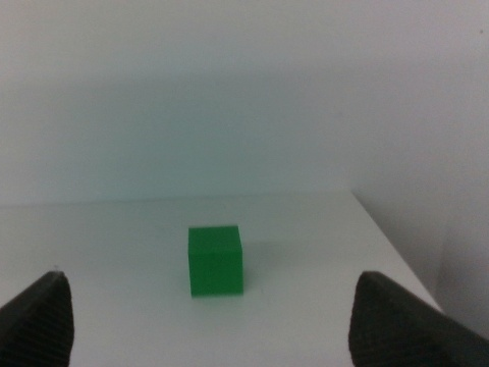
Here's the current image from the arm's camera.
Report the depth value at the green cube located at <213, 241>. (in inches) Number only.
17.4
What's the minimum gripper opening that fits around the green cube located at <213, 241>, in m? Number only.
0.049
